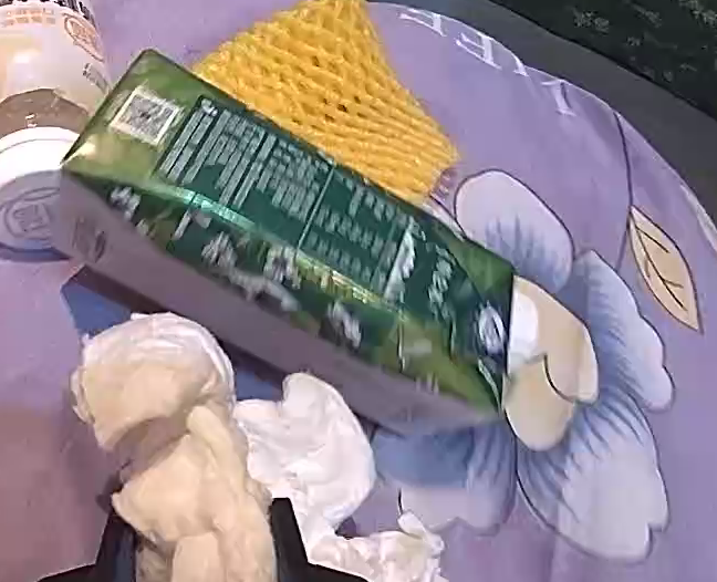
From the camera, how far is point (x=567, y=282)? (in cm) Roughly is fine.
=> 25 cm
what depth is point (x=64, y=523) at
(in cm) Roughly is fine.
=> 15 cm
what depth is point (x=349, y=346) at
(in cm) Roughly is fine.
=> 16 cm
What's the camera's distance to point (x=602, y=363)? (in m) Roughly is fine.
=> 0.23 m
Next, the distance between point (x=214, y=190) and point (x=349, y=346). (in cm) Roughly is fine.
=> 5 cm
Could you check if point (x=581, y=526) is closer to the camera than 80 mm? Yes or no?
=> no
